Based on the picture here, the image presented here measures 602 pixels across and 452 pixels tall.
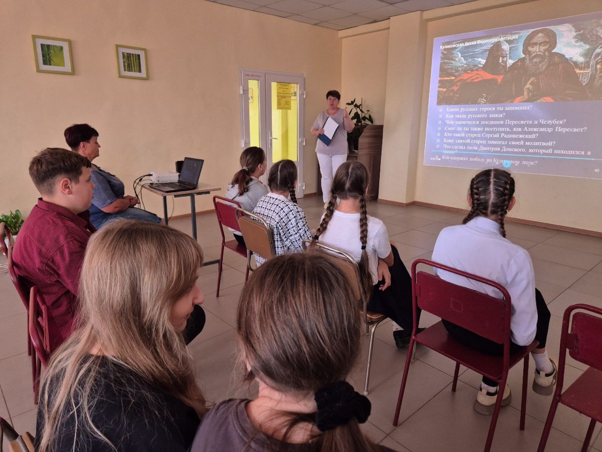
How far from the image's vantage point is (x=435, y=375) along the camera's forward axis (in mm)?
1954

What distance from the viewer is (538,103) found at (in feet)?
14.5

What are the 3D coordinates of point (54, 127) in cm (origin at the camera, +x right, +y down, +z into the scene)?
(-254, -102, 397)

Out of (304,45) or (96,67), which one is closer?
(96,67)

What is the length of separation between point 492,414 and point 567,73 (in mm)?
4066

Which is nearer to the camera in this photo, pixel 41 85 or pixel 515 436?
pixel 515 436

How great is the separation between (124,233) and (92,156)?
2322mm

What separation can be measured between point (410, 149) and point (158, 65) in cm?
348

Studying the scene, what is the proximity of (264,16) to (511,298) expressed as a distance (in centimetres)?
517

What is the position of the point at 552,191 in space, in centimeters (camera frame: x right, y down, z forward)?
(296, -41, 455)

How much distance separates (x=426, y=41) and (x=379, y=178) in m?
2.03

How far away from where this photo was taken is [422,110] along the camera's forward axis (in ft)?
18.1

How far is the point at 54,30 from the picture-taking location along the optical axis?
3791 mm

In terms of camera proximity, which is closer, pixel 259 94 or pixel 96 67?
pixel 96 67

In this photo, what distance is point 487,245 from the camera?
1423 mm

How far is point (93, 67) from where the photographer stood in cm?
409

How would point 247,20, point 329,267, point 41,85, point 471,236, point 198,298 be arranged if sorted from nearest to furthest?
1. point 329,267
2. point 198,298
3. point 471,236
4. point 41,85
5. point 247,20

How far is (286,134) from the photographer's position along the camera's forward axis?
607 centimetres

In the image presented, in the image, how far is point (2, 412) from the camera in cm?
170

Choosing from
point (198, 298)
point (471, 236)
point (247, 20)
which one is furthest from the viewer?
point (247, 20)

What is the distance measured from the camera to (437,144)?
541 centimetres

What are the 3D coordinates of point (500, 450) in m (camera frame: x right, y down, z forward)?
(0.78, 0.87, 1.50)

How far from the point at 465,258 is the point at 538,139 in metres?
3.84
